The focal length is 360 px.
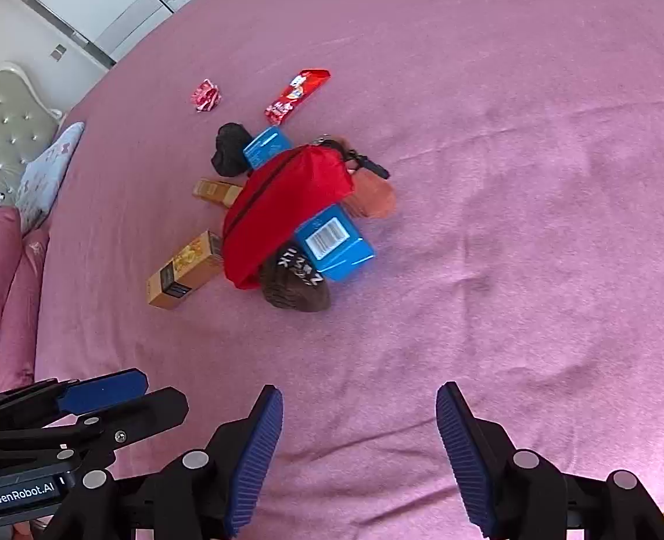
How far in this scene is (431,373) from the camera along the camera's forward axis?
0.840 ft

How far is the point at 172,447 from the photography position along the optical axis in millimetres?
351

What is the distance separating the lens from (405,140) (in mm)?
347

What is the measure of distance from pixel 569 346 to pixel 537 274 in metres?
0.061

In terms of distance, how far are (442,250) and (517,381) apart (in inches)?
4.90

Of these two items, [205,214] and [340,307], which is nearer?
[340,307]

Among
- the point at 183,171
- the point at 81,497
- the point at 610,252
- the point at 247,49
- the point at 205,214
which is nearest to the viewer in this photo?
the point at 81,497

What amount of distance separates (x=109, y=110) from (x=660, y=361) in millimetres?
1452

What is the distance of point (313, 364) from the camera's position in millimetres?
306

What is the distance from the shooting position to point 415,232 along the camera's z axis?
1.008 ft

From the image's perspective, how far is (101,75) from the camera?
6.417 feet

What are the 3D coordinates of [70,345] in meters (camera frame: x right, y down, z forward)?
(-0.549, 0.140, 0.580)

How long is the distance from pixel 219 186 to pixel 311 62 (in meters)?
0.248

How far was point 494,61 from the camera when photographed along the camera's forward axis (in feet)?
1.093

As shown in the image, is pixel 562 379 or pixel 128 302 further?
pixel 128 302

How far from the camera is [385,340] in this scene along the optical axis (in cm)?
28.4

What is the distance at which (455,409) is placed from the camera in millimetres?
96

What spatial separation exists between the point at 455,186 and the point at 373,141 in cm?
11.0

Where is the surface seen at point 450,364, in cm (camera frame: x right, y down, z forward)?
(9.0, 7.1, 25.2)

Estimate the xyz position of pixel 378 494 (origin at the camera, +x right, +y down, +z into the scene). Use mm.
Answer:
(33, 171, 231)

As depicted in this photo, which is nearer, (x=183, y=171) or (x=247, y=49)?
(x=183, y=171)

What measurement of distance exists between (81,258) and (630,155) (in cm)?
95.4

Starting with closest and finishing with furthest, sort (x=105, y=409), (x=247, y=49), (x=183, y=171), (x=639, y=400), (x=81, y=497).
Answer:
(x=81, y=497)
(x=105, y=409)
(x=639, y=400)
(x=183, y=171)
(x=247, y=49)
